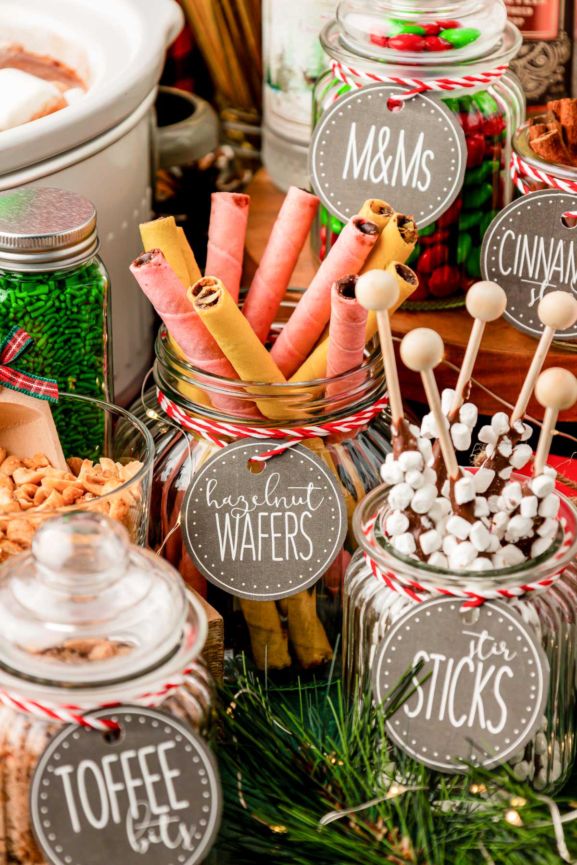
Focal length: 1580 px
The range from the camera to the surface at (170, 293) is 687 mm.
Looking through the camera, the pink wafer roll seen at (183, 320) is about 694 mm away.
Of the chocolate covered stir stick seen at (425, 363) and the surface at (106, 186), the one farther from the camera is the surface at (106, 186).
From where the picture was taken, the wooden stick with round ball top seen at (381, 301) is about 576 mm away.
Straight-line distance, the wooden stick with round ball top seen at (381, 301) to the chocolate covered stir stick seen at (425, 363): 28 mm.
